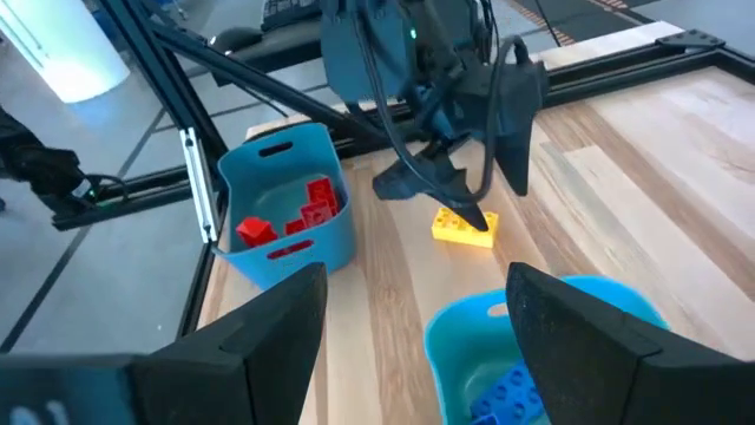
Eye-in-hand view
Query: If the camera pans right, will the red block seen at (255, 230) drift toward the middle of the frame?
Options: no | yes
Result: no
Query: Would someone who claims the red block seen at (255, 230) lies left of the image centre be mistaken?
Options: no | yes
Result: no
